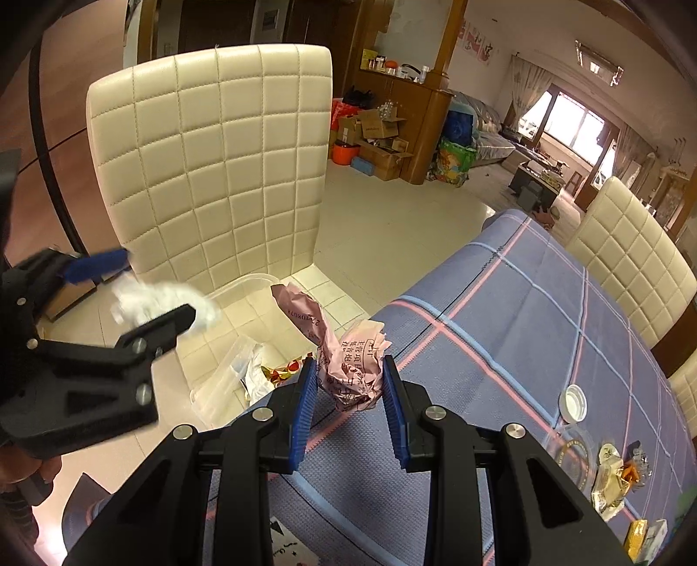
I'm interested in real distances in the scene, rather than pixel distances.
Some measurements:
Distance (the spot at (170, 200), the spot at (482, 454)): 433 mm
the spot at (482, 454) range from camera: 61 mm
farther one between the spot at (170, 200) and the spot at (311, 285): the spot at (311, 285)
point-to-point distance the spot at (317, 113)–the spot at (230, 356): 453 mm
